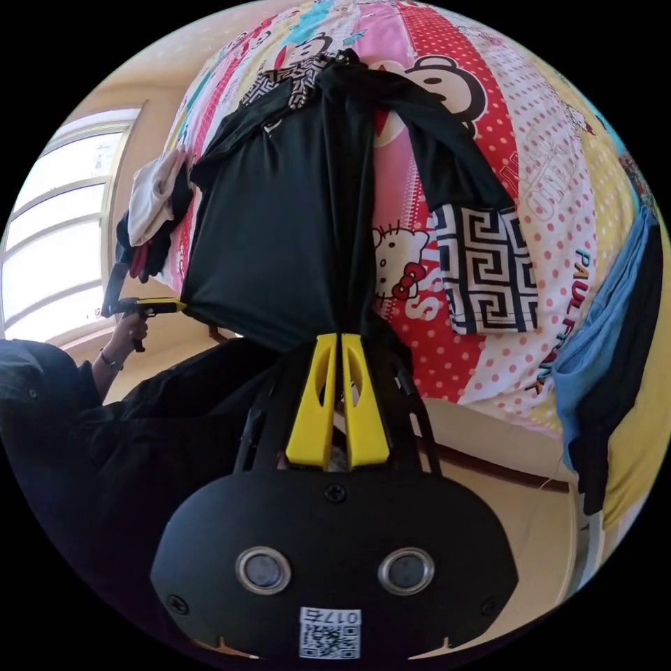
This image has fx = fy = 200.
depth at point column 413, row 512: 38 millimeters.
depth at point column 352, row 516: 39 millimeters.
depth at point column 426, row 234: 149 millimeters.
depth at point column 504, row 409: 158 millimeters.
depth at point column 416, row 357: 188 millimeters.
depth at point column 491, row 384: 160 millimeters.
